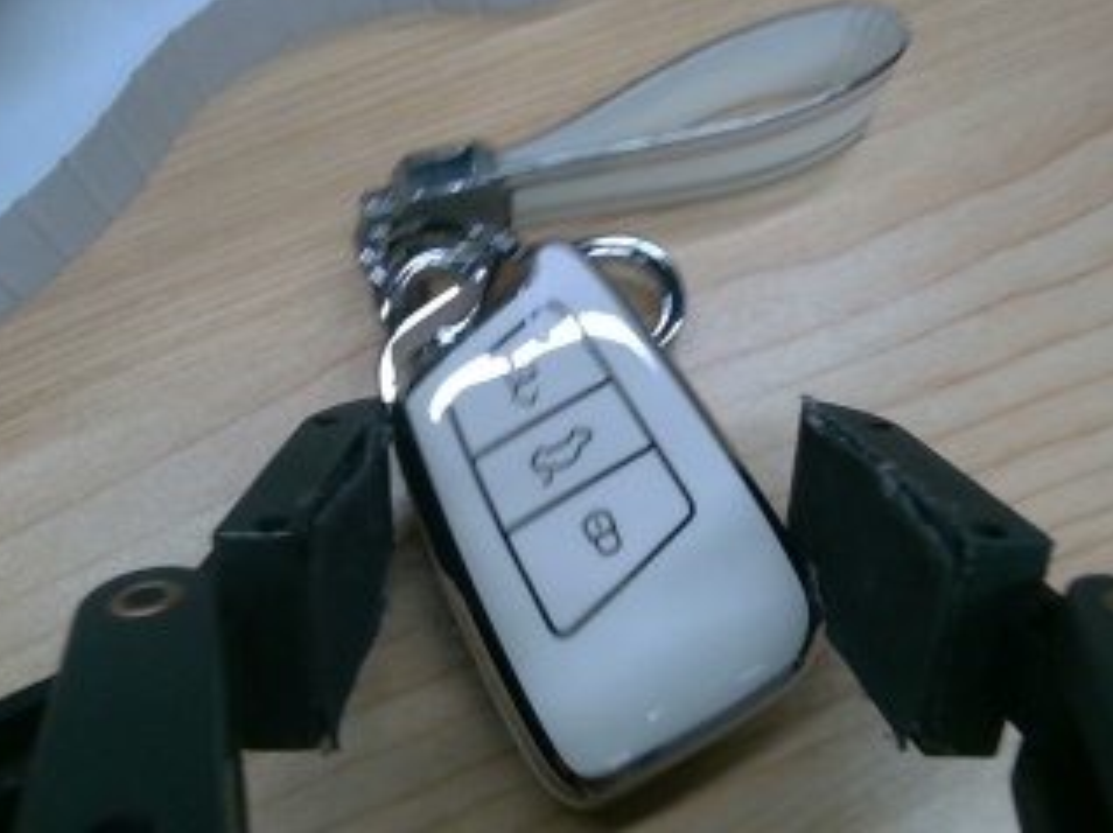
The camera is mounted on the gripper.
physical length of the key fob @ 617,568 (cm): 5.4
